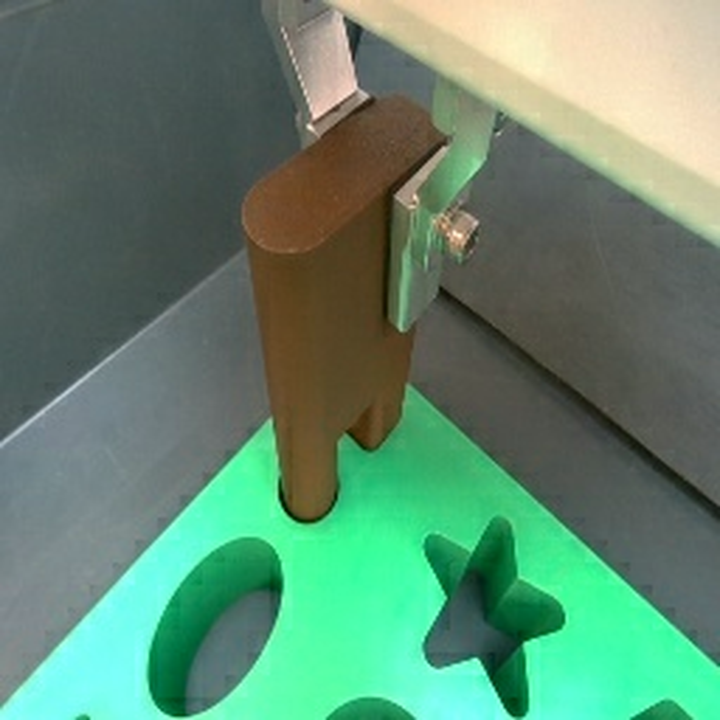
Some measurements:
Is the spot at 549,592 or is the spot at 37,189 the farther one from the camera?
the spot at 37,189
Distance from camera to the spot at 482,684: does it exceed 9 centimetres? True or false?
true
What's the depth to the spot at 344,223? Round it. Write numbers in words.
eleven centimetres
